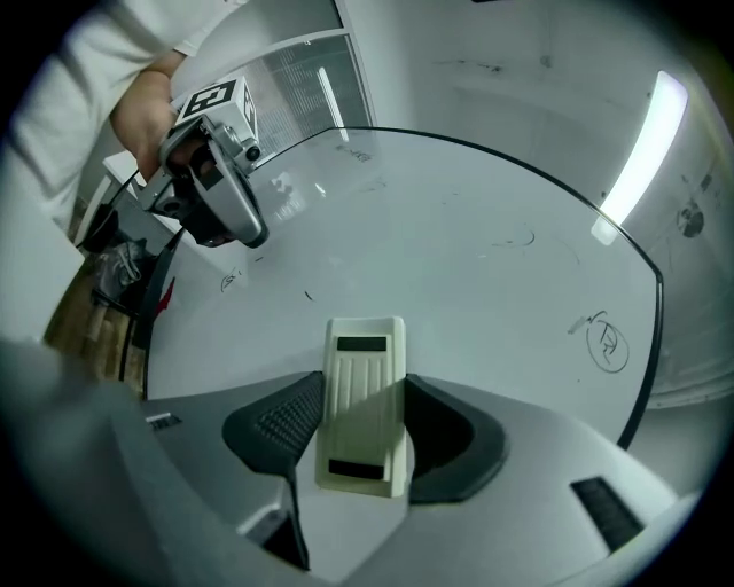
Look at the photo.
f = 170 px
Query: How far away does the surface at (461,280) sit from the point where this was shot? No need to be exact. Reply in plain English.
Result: Somewhere near 151 mm.
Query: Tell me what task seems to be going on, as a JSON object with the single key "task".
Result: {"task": "wiping marks off a whiteboard with an eraser"}
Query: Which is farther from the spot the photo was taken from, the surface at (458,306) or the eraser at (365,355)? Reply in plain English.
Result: The surface at (458,306) is further.
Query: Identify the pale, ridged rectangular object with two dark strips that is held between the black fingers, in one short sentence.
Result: It looks like a whiteboard eraser.
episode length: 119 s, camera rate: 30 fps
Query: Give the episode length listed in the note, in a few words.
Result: 119 seconds
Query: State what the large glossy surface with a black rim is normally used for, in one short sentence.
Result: It is normally used for writing and drawing on with dry-erase markers.
